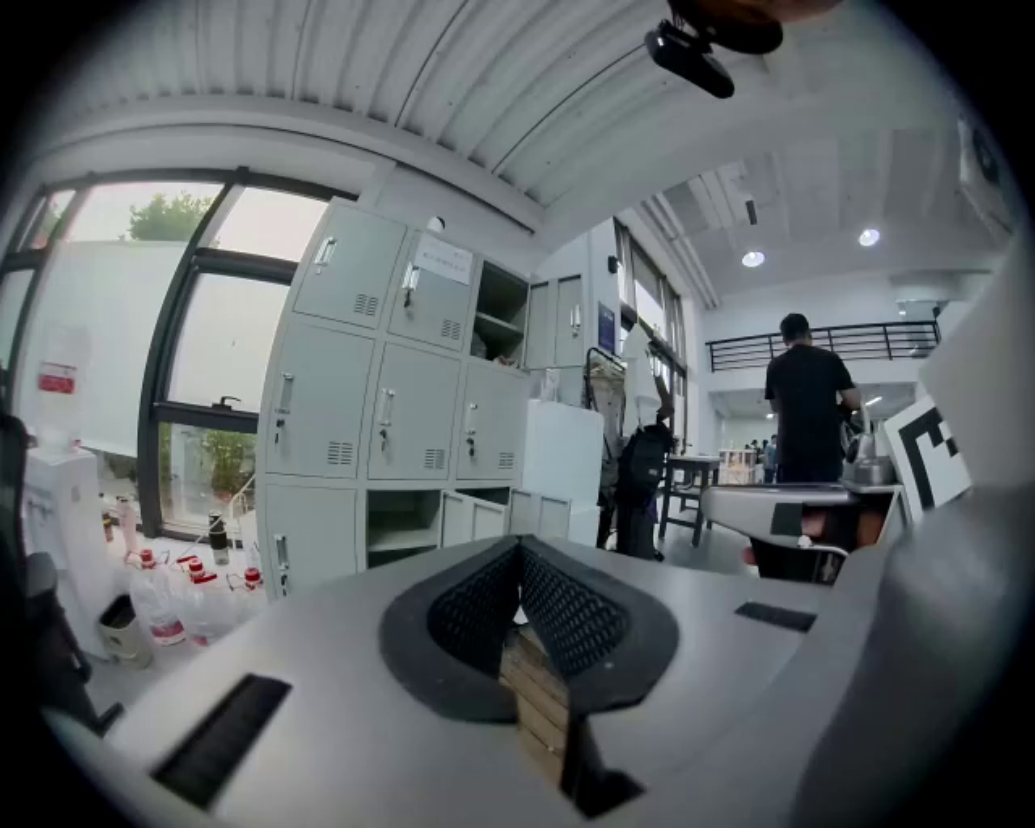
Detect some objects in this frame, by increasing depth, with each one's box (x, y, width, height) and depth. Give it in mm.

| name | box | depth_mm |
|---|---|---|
| grey metal locker | [267, 319, 107, 160] | 579 |
| grey metal locker | [294, 202, 112, 126] | 609 |
| grey metal locker | [369, 343, 90, 137] | 741 |
| white cabinet | [438, 492, 70, 55] | 750 |
| grey metal locker | [388, 234, 83, 117] | 776 |
| white cabinet | [508, 488, 63, 51] | 894 |
| grey metal locker | [555, 277, 34, 90] | 928 |
| grey metal locker | [456, 362, 74, 118] | 933 |
| white cabinet | [526, 275, 63, 94] | 965 |
| grey metal locker | [526, 281, 32, 88] | 1002 |
| black backpack | [619, 425, 54, 73] | 1459 |
| black table | [658, 454, 62, 93] | 1808 |

